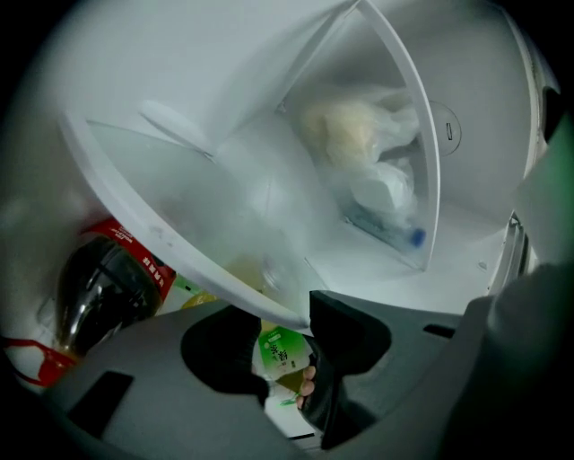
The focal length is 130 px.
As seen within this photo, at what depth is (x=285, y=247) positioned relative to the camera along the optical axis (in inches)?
15.82

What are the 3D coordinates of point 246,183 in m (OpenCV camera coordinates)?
(-0.096, -0.106, 0.304)

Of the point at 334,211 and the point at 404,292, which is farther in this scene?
the point at 334,211

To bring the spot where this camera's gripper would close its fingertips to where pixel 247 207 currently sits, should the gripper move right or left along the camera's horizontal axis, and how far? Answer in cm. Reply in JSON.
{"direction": "left", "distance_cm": 10.3}

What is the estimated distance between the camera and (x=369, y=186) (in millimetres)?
228

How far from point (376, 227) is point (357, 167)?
0.170m

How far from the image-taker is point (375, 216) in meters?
0.282

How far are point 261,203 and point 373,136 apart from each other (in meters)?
0.276

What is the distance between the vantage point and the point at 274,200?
1.129 feet

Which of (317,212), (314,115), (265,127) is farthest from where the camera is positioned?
(317,212)

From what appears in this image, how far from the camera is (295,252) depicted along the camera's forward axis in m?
0.425

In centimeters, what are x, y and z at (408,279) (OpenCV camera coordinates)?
(25.8, 10.8, 22.0)

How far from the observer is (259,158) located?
0.292 m

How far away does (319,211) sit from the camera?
40.2cm

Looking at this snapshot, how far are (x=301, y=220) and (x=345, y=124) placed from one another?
0.872ft

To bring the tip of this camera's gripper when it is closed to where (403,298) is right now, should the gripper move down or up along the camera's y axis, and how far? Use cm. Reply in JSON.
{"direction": "down", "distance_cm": 8.8}

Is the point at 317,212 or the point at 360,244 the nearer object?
the point at 360,244

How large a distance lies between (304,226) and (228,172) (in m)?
0.253

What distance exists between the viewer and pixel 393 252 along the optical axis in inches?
10.87

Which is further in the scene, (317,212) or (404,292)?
(317,212)

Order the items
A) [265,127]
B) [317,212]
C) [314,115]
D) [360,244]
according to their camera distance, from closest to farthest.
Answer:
[314,115] < [265,127] < [360,244] < [317,212]

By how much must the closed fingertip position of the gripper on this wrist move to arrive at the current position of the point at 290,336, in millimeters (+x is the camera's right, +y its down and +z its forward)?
(-2, 138, 94)

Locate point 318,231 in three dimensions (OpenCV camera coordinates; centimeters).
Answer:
(10.3, 0.8, 42.9)

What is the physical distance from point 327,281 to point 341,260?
70 mm

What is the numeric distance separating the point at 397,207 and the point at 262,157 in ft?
0.987

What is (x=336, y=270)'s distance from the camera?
13.73 inches

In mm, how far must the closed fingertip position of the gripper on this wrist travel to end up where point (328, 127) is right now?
260
